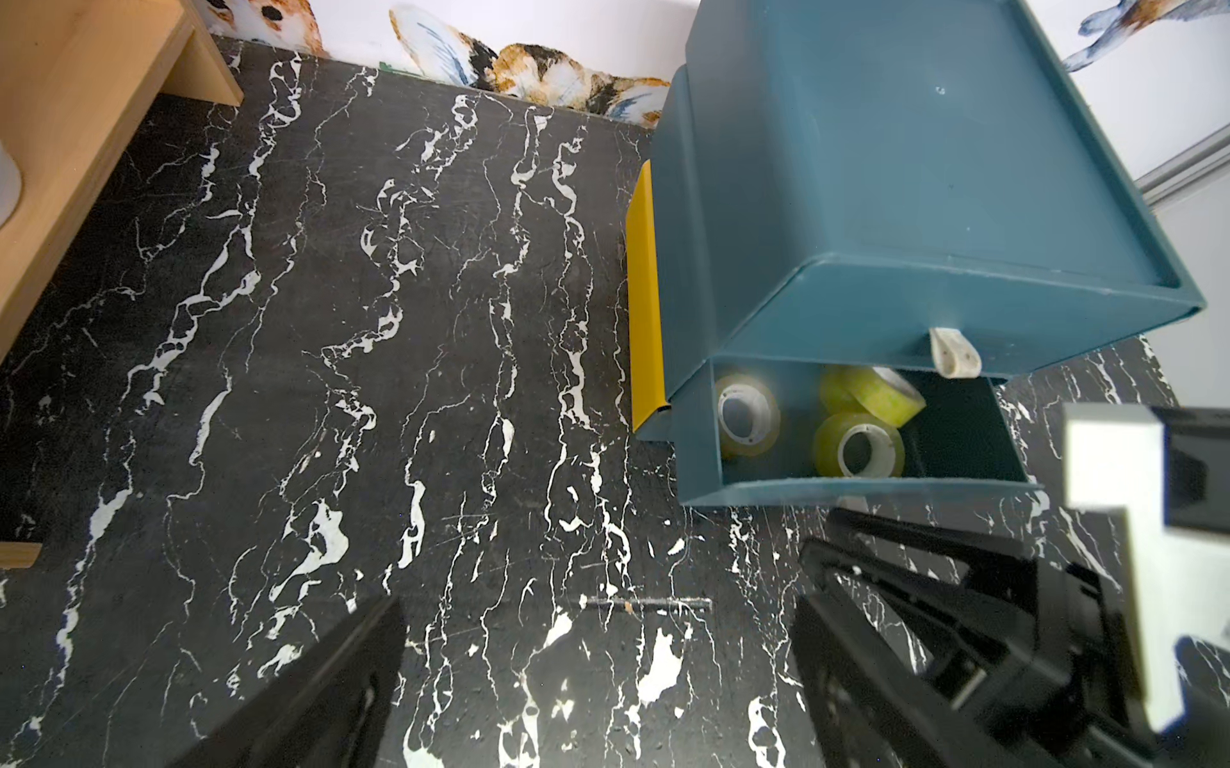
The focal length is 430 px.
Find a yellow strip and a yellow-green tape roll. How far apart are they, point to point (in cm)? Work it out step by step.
Yellow strip: at (642, 251), depth ≈ 33.7 cm
Yellow-green tape roll: at (886, 462), depth ≈ 28.7 cm
Offset in the image plane ≈ 21.4 cm
Depth offset = 33.7 - 28.7 = 5.0 cm
Distance = √(offset in the image plane² + depth offset²) = √(21.4² + 5.0²) = 22.0 cm
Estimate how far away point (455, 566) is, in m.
0.288
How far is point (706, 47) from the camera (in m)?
0.241
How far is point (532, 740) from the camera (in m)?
0.263
